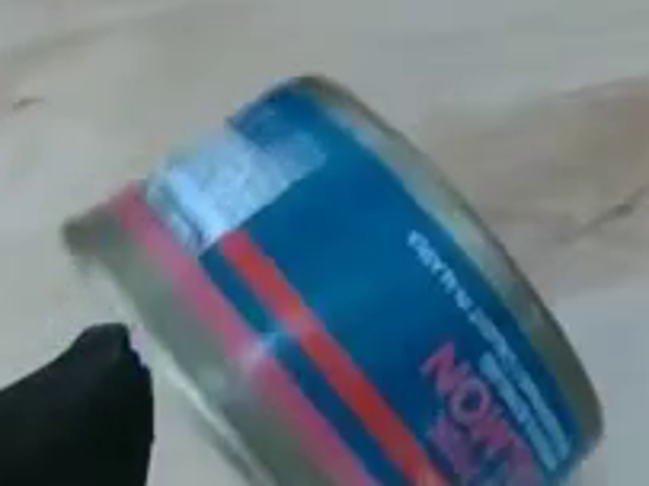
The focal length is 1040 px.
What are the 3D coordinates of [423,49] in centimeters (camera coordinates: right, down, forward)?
(2.3, -4.4, 23.4)

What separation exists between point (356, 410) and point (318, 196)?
27 millimetres

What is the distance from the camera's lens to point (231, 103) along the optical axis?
237mm

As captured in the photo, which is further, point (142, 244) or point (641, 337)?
point (641, 337)

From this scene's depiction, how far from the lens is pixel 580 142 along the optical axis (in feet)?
0.722

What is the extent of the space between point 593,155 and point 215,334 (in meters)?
0.118

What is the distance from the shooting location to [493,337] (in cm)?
13.0

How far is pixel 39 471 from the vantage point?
0.269ft

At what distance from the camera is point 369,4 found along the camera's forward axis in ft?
0.786

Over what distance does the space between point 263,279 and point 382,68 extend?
11.6 cm

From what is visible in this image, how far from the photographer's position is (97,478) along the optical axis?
0.305 ft

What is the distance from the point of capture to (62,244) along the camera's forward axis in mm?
233

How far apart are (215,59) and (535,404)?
13.6cm

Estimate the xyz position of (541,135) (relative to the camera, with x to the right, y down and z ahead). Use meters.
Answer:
(0.048, -0.023, 0.222)

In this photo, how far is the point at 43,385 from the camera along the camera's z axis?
9.3 cm

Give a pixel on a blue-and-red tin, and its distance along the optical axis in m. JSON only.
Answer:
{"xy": [343, 369], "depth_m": 0.126}
